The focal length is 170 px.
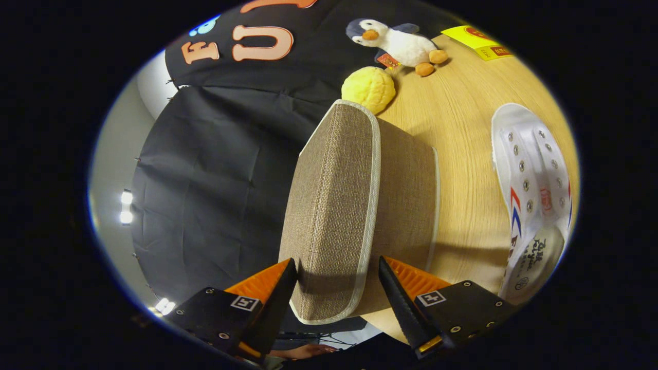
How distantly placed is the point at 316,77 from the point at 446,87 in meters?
0.749

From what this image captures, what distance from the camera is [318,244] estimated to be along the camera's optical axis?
4.49 inches

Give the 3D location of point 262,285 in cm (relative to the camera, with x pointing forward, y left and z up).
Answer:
(9.0, 4.9, -7.4)

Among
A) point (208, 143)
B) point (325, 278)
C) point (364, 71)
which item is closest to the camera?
point (325, 278)

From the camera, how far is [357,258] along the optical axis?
0.122 meters

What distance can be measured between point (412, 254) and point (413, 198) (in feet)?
0.240

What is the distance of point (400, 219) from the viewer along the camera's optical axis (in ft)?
0.532

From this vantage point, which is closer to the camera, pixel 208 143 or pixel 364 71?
pixel 364 71

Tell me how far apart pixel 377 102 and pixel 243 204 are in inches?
32.19

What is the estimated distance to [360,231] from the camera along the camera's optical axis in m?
0.126

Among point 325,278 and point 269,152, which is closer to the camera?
point 325,278

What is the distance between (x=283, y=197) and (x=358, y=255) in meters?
0.803

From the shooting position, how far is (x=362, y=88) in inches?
12.29

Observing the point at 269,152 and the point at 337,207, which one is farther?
the point at 269,152

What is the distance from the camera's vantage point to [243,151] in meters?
0.812

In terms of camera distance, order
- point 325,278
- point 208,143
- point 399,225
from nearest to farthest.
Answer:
point 325,278
point 399,225
point 208,143

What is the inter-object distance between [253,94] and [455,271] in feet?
3.779

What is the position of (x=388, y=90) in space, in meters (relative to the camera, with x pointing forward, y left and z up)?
(0.310, -0.123, 0.269)

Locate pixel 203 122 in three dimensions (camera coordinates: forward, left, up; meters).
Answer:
(0.718, 0.808, 0.488)

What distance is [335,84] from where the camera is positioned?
0.734m

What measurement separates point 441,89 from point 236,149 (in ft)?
3.120

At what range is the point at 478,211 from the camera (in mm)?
143

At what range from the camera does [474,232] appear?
14.2cm
